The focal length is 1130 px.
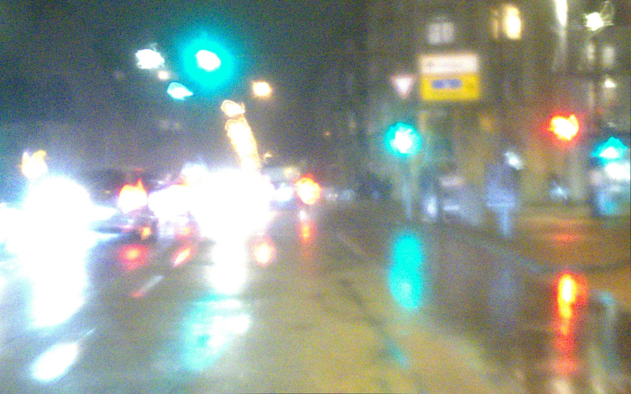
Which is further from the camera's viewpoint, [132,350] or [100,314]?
[100,314]

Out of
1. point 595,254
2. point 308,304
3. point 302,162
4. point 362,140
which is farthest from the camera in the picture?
point 302,162

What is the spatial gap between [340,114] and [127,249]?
10777 millimetres

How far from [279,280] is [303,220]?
22855 millimetres

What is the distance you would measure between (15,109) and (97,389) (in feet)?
106

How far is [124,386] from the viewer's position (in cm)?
813

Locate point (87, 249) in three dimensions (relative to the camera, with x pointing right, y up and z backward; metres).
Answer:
(-5.46, -1.35, -27.27)

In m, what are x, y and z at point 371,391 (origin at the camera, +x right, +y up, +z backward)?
(0.40, -1.35, -7.72)

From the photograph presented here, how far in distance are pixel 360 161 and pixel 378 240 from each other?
694cm

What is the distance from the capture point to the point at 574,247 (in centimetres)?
2029

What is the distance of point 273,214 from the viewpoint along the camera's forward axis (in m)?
39.0

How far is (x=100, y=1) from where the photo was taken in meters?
37.7

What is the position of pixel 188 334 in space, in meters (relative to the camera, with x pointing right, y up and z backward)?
(-1.20, -1.34, -10.77)

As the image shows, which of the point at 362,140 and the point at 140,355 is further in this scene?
the point at 362,140

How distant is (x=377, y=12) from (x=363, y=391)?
94.1 ft

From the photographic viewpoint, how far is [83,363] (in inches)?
358

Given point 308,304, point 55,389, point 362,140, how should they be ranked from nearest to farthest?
point 55,389
point 308,304
point 362,140

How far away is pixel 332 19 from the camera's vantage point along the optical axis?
117 feet

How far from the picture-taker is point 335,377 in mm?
8453

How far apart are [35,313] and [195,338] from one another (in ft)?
10.1

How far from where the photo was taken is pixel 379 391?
7773 millimetres

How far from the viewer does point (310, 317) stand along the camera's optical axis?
12.1 m
